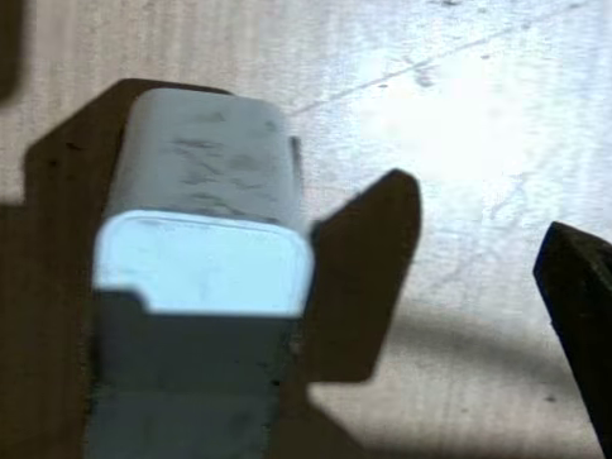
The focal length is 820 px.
Which object lies further away from the lens, point [574, 328] or point [299, 34]?
[A] point [299, 34]
[B] point [574, 328]
[A] point [299, 34]
What is the distance between the camera and point [546, 367]?
[A] 31cm
[B] 11cm
[C] 7cm
[D] 19cm
[D] 19cm
How far is point [574, 328] from point [546, 367]?
[A] 6cm
[B] 4cm
[C] 3cm
[A] 6cm
How much distance lies between point [244, 421] and point [556, 291], point to point?
[A] 11cm
[B] 2cm
[C] 24cm
[D] 5cm
[D] 5cm
distance from camera to point [556, 291]?
[A] 13cm
[B] 4cm
[C] 7cm
[A] 13cm
Point [244, 421] is less than 19cm from camera, true?
[A] No
[B] Yes
[B] Yes
Depth to point [414, 43], please.
[A] 17cm
[B] 9cm
[A] 17cm
